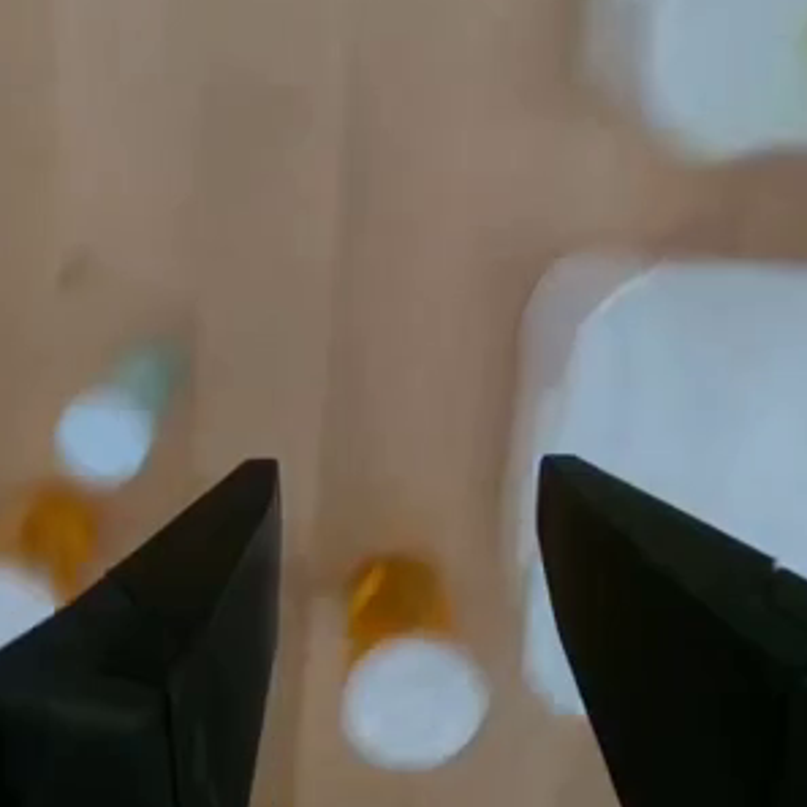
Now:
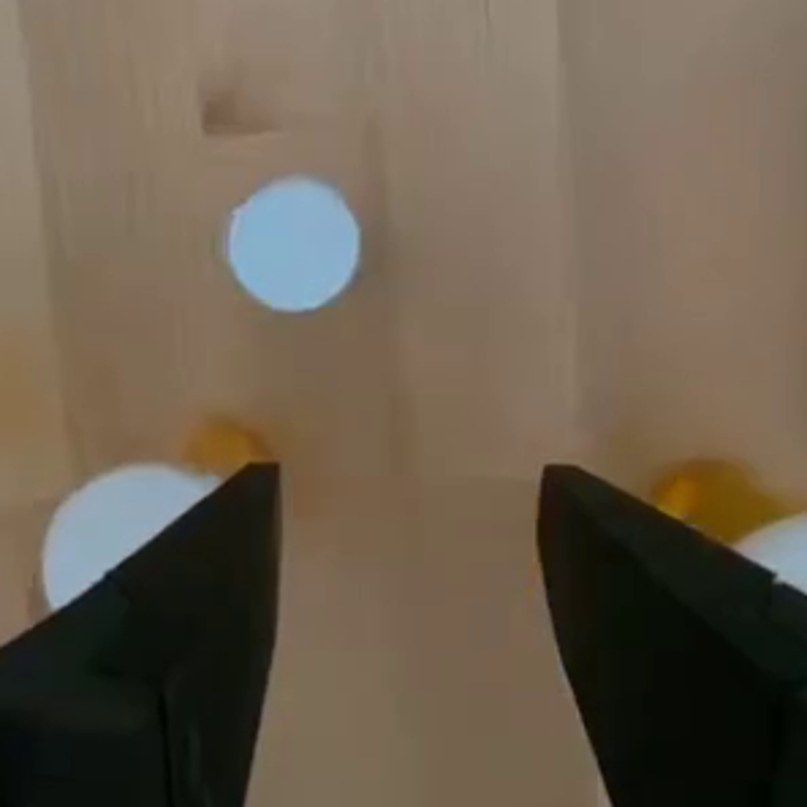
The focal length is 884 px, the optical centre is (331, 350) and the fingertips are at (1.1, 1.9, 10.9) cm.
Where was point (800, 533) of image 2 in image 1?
[410, 648]
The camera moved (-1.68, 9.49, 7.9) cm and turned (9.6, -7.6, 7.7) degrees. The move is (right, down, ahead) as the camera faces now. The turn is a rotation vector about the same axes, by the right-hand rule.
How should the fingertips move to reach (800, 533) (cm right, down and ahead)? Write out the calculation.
Same point in image 1: (410, 648)
Lens distortion: small
Without the rotation = (410, 648) rotated by (-9.6, 7.6, -7.7) degrees = (595, 811)
Parallax in y = 811 − 533 = 278 px
Pixels from centre = 811 − 350 = 461 px
Depth = (focal length × move down − pixels from centre × move ahead) ÷ parallax = (884 × 9.49 − 461 × 7.9) ÷ 278 = (8389.16 − 3641.9) ÷ 278 = 4747.26 ÷ 278 = 17.1 cm
Right of the camera = (x − centre x) × depth ÷ focal length = (800 − 331) × 17.1 ÷ 884 = 9.1 cm
Down from the camera = (y − centre y) × depth ÷ focal length = (533 − 350) × 17.1 ÷ 884 = 3.5 cm
From the fingertips = (right, down, depth) − fingertips = (9.1, 3.5, 17.1) − (1.1, 1.9, 10.9) = (8.0, 1.6, 6.2) cm
Between the fingers? no
